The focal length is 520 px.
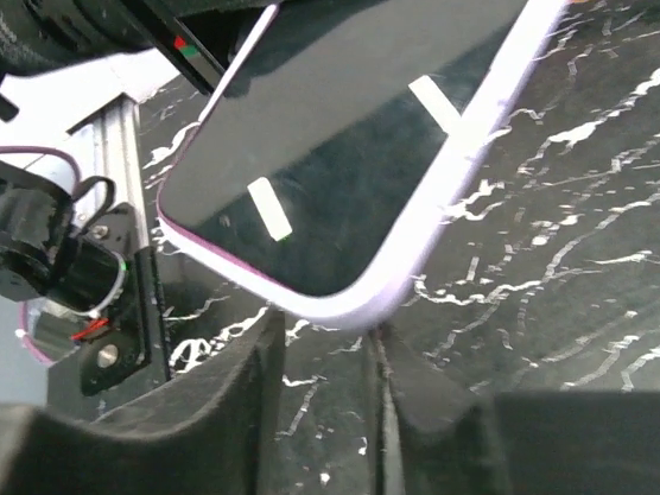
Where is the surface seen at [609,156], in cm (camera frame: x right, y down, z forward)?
(18.0, -5.9, 32.4)

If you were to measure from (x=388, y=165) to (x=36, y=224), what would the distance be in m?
0.362

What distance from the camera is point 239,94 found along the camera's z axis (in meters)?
0.139

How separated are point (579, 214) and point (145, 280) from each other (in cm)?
36.4

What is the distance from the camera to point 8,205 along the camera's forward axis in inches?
14.97

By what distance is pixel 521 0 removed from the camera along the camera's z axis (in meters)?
0.109

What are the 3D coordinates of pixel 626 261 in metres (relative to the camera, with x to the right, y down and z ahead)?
(0.170, 0.008, 0.287)

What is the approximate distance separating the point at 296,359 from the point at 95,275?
0.664ft

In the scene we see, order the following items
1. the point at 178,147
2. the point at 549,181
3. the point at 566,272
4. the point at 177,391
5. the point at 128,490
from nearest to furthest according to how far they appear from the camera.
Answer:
the point at 128,490 < the point at 177,391 < the point at 566,272 < the point at 549,181 < the point at 178,147

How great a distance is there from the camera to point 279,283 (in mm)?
108

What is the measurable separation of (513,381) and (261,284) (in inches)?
8.68

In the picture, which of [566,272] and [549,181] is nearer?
[566,272]

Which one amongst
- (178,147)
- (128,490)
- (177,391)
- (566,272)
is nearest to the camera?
(128,490)

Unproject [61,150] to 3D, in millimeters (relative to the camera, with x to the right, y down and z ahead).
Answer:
(-345, -125, 672)

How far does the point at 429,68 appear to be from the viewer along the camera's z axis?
11.3 centimetres

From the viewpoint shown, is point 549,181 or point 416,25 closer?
point 416,25

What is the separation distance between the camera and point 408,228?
10.0 cm

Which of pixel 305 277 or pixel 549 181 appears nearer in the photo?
pixel 305 277

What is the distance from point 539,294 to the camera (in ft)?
0.989

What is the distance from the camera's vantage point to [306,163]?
11.8cm

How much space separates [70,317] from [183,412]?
0.475 m

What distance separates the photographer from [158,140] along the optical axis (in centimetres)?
58.0

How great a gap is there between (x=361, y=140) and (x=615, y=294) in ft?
0.763
